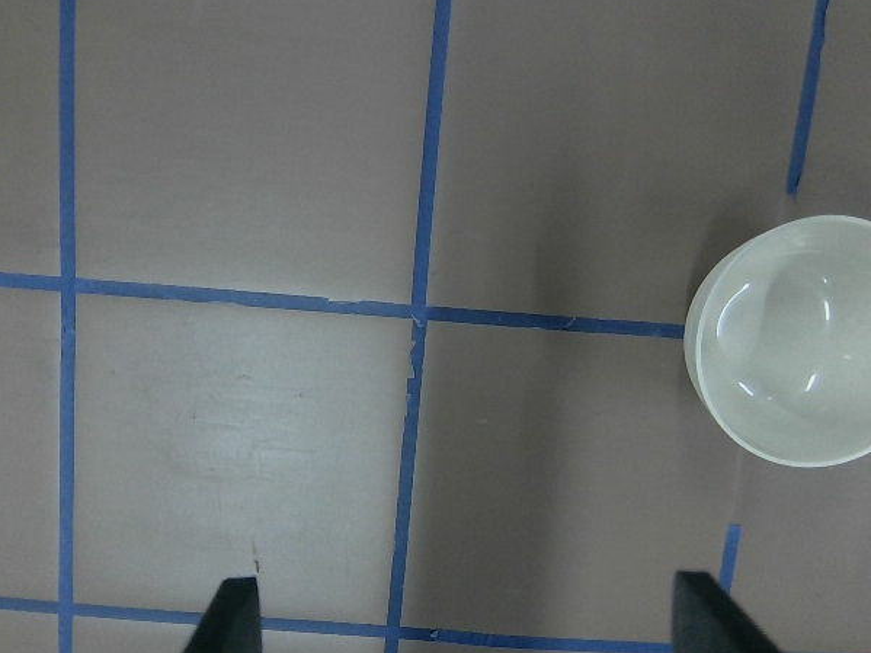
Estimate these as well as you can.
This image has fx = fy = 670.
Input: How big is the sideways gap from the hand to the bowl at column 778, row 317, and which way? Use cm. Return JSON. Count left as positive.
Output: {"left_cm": -23.7}
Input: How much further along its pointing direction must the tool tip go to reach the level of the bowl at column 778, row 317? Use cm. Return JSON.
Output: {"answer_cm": 30.8}
